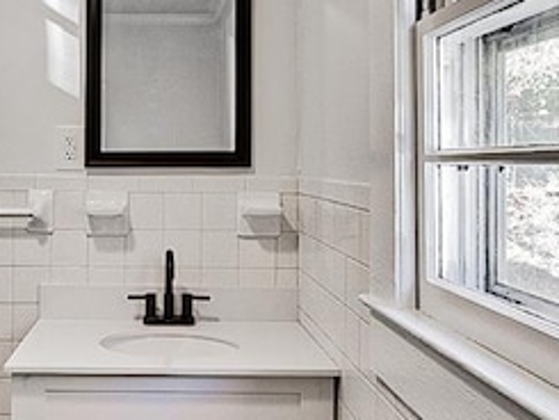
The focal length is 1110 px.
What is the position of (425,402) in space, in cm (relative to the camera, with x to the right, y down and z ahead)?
(21, 28, 161)

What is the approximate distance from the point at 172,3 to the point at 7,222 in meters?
0.78

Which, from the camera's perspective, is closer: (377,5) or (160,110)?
(377,5)

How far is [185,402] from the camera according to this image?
2416 mm

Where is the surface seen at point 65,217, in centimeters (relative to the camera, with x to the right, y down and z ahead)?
(-61, 2, 312)

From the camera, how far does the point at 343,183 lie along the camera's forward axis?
243 centimetres

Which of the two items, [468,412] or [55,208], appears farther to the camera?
[55,208]

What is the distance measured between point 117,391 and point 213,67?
3.66 feet

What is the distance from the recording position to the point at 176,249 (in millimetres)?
3162

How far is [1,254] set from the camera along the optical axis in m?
3.12

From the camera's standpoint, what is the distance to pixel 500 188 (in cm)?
156

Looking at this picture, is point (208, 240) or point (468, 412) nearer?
point (468, 412)

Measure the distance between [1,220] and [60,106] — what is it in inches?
14.5

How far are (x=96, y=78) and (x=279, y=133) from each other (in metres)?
0.54

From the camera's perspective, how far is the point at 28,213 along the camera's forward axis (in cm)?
307

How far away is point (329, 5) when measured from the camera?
2636mm

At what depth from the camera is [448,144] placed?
1.74 meters

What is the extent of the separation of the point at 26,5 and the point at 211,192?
75 cm

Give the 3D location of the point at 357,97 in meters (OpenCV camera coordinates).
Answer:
(0.15, -0.23, 2.28)

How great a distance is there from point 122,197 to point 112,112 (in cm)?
24

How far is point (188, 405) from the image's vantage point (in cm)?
241

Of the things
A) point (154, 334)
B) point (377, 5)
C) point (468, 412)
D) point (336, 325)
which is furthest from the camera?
point (154, 334)

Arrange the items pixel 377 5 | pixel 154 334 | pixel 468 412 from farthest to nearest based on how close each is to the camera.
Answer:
pixel 154 334, pixel 377 5, pixel 468 412
